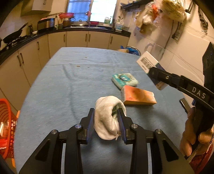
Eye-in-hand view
depth of pixel (71, 38) - 108.5 centimetres
camera-nearest of the blue tablecloth at (60, 96) and the teal tissue pack at (124, 80) - the blue tablecloth
the orange box at (137, 97) camera range - 20.2 centimetres
the crumpled white cloth wad at (107, 119) observed depth - 9.4 centimetres
pixel (130, 143) z-depth - 6.5 centimetres
camera-to-pixel (118, 36) distance - 120.0 centimetres
